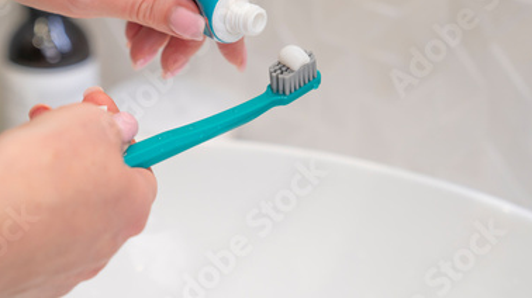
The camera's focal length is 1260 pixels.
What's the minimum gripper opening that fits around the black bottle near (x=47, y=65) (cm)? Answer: ~5.7cm
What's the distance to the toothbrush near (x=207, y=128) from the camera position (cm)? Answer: ~55.4cm
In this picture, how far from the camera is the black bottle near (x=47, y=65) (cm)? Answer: ~79.9cm
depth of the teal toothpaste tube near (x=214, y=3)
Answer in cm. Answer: ~57.2cm
